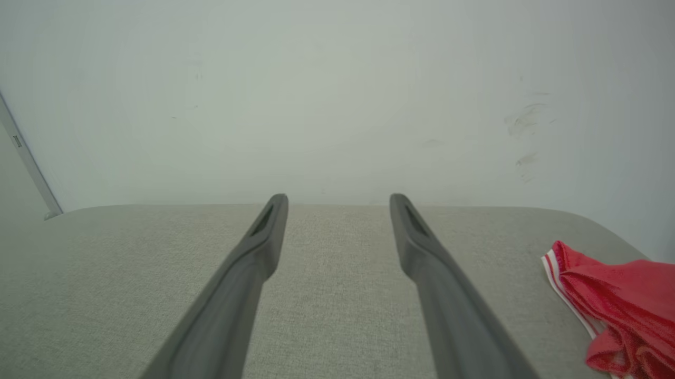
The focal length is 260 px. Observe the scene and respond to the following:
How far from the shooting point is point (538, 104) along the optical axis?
1.765 feet

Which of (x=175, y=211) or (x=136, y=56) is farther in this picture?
(x=136, y=56)

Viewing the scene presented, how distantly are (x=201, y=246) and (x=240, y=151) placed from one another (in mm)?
357

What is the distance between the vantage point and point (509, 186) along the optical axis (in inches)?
24.31

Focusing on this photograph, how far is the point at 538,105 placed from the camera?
1.765 ft

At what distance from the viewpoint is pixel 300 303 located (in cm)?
26.7

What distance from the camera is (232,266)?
0.241 feet

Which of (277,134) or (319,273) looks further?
(277,134)

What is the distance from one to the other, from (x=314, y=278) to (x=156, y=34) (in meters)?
0.687

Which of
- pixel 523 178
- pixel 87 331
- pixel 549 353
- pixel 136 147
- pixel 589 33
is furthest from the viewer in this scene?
pixel 136 147

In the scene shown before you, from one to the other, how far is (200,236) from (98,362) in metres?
0.201

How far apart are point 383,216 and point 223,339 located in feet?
1.282

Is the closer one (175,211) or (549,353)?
(549,353)

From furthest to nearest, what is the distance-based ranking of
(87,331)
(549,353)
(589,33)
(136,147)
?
1. (136,147)
2. (589,33)
3. (87,331)
4. (549,353)

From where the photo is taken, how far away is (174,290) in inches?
11.72

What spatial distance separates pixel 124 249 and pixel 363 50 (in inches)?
22.30

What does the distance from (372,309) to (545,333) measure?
154 millimetres

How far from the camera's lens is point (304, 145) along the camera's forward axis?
2.135ft

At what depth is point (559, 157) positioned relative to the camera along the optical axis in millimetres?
573

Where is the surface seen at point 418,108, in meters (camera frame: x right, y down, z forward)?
(0.186, -0.177, 0.579)

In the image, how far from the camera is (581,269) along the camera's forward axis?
236 millimetres

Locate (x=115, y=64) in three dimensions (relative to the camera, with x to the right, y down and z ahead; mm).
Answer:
(-564, -315, 642)

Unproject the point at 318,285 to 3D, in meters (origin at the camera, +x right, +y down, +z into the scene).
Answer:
(-0.019, 0.111, 0.290)
